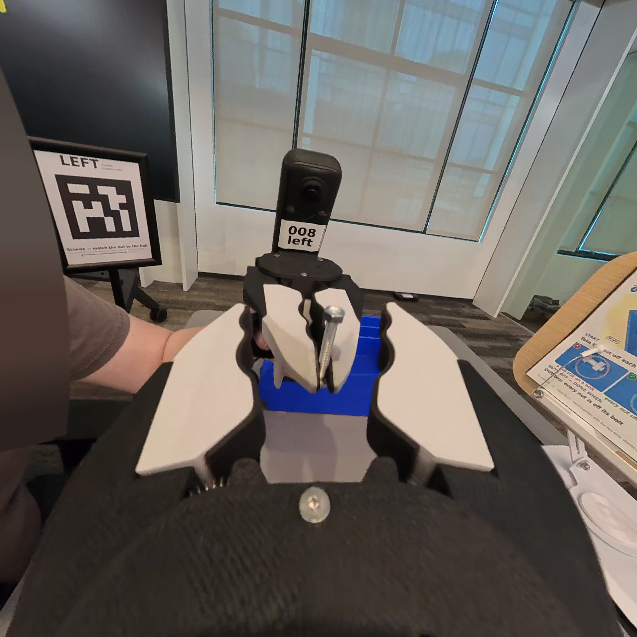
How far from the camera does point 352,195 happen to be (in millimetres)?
2804

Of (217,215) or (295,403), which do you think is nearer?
(295,403)

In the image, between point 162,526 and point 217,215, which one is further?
point 217,215

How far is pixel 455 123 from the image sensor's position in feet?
8.611

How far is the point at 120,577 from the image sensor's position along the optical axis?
0.042 m

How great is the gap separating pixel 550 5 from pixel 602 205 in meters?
2.123

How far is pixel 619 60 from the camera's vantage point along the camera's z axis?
213.5cm

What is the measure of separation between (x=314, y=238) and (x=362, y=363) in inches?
16.62

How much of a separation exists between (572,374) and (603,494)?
208mm

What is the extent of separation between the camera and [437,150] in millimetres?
2710

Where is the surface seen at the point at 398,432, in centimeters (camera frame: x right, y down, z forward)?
(2.0, 2.9, 6.7)

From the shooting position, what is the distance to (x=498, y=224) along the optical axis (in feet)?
10.027

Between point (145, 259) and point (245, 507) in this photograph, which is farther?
point (145, 259)

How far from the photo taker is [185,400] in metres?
0.076

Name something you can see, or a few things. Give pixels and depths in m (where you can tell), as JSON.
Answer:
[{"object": "dark wall panel", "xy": [86, 69], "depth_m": 0.988}, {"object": "tall white-framed window", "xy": [379, 113]}]

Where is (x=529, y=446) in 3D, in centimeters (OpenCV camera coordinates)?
(5.1, 3.1, 6.4)

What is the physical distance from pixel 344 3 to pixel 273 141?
1.140m

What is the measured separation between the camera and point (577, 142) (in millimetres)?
2394
